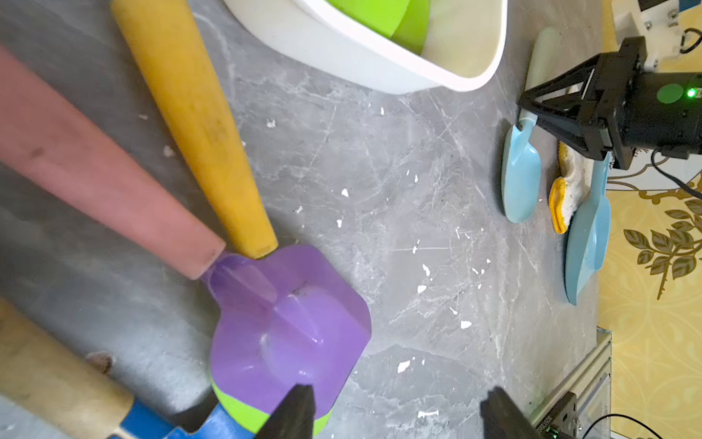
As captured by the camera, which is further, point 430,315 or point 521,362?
point 521,362

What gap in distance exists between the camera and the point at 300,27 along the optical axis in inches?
5.32

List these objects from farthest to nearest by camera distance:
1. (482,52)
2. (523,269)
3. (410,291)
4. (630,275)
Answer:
(630,275) > (523,269) > (410,291) > (482,52)

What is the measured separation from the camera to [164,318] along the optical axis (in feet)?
0.495

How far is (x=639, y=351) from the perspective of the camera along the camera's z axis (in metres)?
0.526

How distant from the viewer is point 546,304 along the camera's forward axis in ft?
1.265

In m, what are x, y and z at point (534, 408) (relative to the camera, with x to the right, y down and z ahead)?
(0.227, 0.219, 0.377)

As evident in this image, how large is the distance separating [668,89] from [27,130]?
355mm

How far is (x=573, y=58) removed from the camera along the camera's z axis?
419 millimetres

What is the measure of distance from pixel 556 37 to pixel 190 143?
1.316ft

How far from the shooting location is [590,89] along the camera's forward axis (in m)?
0.249

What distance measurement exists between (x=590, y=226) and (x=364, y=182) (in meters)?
0.353

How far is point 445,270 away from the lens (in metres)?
0.263

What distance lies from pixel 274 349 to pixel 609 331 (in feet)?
2.227

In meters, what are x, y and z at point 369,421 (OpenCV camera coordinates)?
(0.013, 0.126, 0.218)

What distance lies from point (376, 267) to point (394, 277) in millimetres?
19

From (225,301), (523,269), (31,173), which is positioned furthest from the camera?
(523,269)

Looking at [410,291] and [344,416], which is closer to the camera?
[344,416]

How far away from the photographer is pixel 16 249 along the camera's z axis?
0.412ft

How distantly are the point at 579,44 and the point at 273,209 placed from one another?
1.655 ft

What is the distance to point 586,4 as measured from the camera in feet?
1.468

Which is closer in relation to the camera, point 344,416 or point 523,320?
point 344,416

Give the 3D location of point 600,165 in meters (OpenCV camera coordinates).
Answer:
(0.329, -0.066, 0.394)
